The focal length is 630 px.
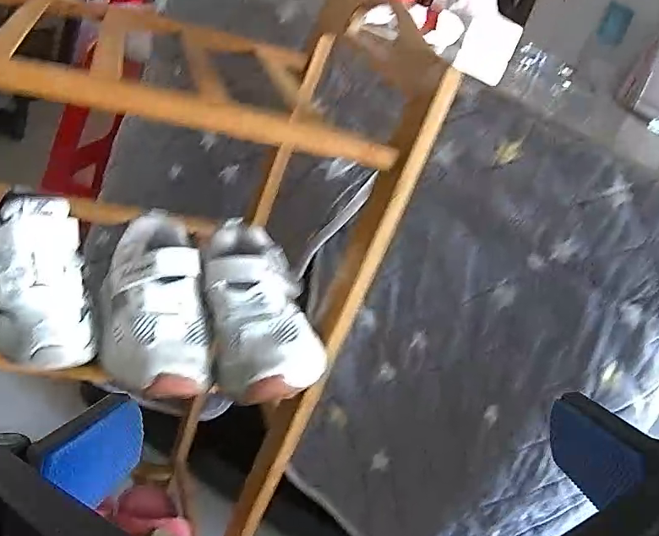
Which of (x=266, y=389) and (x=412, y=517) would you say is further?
(x=412, y=517)

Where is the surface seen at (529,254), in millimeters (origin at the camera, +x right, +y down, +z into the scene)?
(175, -12, 535)

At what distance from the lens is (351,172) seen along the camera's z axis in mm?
574

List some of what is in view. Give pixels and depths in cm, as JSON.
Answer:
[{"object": "red plastic stool", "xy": [68, 136], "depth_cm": 105.4}, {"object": "grey star-quilted cover", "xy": [517, 276], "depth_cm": 54.8}, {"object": "wooden shoe rack", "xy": [356, 288], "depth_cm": 39.8}]

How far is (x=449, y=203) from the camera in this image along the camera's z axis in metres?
0.550

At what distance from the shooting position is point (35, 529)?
0.210 feet

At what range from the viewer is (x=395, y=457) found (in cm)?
66.4

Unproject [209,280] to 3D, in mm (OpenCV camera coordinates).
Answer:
(-77, 8, 401)

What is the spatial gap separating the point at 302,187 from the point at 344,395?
23.5 centimetres

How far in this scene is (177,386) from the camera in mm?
354

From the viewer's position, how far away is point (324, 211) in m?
0.594

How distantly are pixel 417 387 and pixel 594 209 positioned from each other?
0.254 meters

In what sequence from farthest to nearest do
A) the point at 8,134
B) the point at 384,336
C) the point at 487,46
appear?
the point at 8,134, the point at 487,46, the point at 384,336

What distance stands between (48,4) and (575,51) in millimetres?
4759

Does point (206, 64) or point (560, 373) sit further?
point (560, 373)

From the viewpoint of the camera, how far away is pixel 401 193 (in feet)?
1.206

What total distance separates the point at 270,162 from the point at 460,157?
0.173 meters

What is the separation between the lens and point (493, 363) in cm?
58.2
